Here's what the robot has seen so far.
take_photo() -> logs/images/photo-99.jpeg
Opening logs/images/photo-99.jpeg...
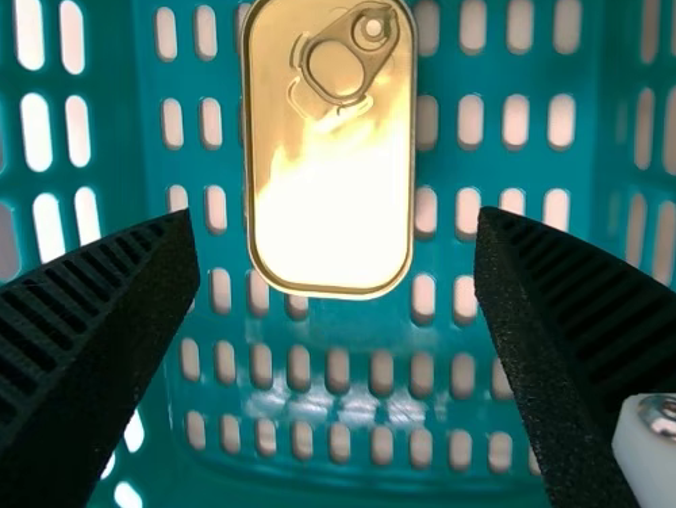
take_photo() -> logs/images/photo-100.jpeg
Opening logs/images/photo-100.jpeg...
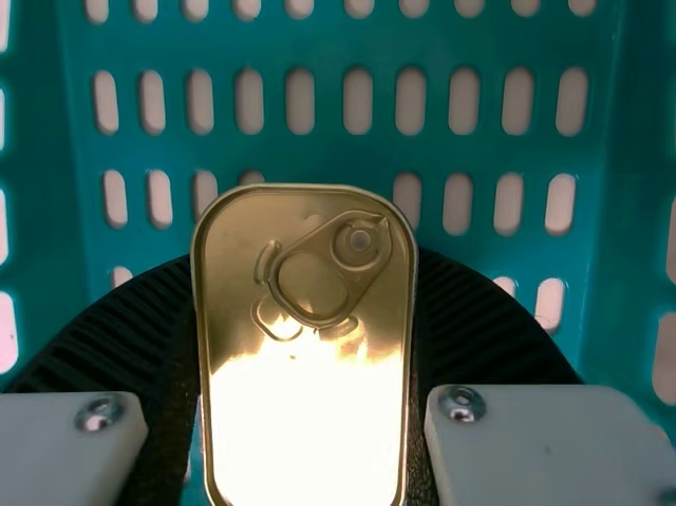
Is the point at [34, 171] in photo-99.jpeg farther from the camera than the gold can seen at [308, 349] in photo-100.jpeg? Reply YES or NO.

YES

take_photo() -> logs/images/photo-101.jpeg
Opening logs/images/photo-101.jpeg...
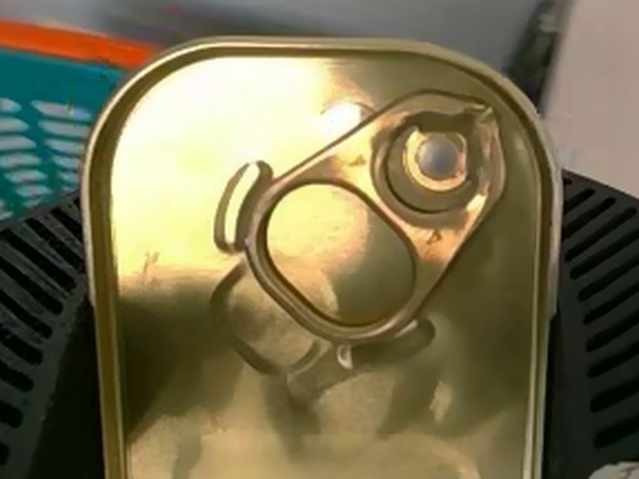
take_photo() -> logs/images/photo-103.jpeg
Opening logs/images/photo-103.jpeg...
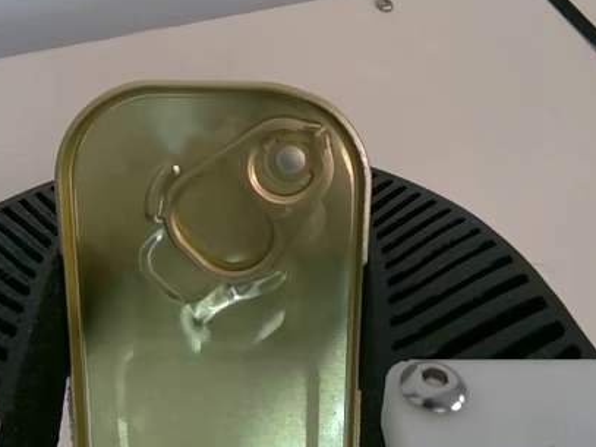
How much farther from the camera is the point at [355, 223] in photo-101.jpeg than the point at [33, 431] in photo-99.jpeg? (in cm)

2.6 centimetres

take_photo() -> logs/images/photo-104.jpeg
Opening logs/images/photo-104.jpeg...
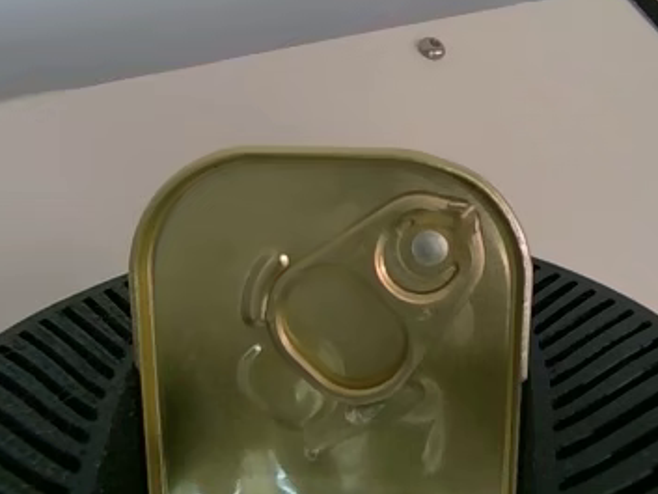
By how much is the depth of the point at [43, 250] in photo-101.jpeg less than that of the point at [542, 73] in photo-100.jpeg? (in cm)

2.7 centimetres

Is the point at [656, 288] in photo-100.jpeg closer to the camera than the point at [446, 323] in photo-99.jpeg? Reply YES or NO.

YES

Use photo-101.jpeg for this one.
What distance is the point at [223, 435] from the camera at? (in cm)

11.0 centimetres

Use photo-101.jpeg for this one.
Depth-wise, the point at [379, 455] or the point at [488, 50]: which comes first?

the point at [379, 455]

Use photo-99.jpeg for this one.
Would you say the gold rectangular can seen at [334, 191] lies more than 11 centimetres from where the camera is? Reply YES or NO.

YES

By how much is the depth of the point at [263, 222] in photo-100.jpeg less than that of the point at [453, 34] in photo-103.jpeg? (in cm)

32.8 centimetres

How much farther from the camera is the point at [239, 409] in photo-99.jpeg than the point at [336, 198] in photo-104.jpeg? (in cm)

16.2 centimetres

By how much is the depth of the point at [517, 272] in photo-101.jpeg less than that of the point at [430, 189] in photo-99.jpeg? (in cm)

11.8 centimetres

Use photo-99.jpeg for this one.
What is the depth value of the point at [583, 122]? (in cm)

20.5 centimetres

